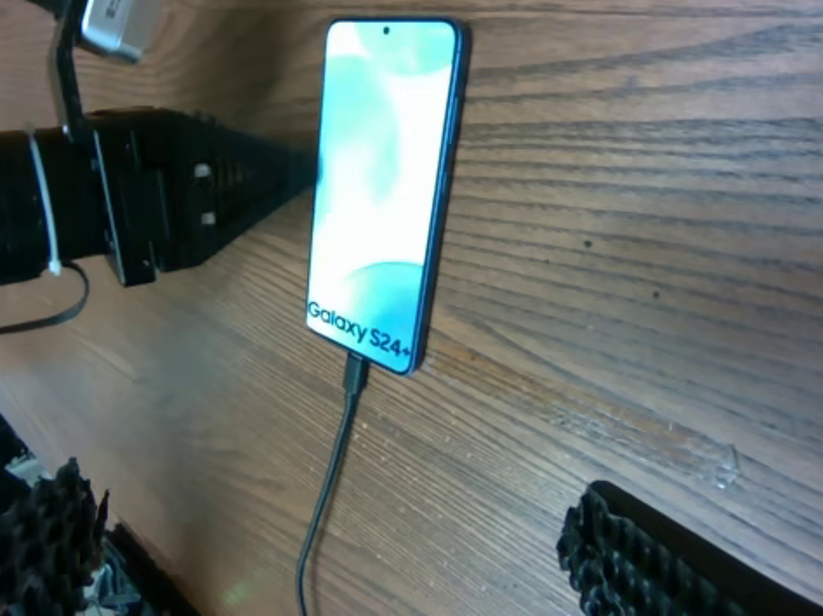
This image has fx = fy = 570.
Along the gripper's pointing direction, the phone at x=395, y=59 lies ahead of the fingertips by 18.8 centimetres.
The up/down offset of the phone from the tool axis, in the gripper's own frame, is 6.5 centimetres up.
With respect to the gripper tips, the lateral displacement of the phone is 1.8 centimetres to the right.
